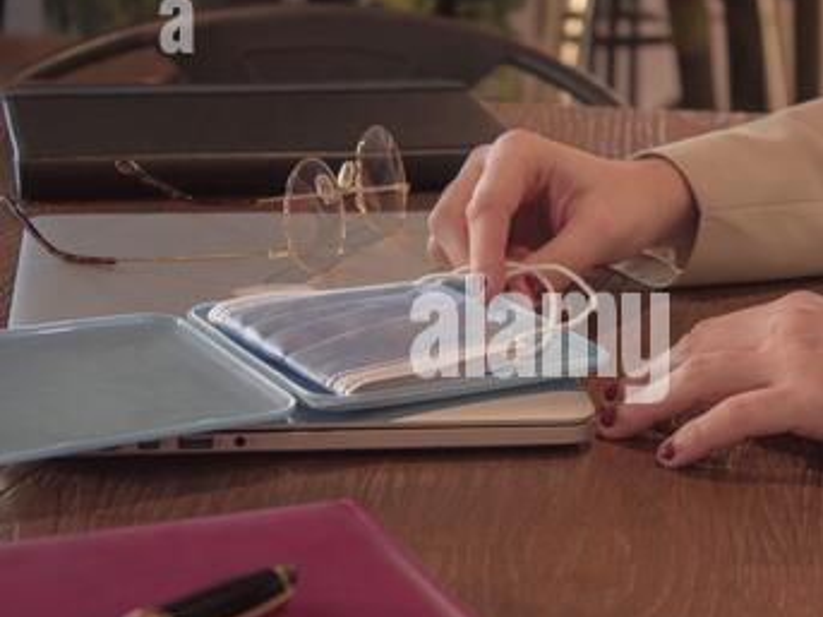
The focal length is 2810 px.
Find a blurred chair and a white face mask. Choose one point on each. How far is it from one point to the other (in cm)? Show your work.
Blurred chair: pixel (329, 49), depth ≈ 215.2 cm
White face mask: pixel (363, 330), depth ≈ 130.4 cm
Offset in the image plane ≈ 24.0 cm
Depth offset = 215.2 - 130.4 = 84.8 cm
Distance = sqrt(offset in the image plane^2 + depth offset^2) = sqrt(24.0^2 + 84.8^2) = 88.1 cm
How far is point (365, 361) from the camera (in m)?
1.26
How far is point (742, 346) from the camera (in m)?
1.30
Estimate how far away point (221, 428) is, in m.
1.22
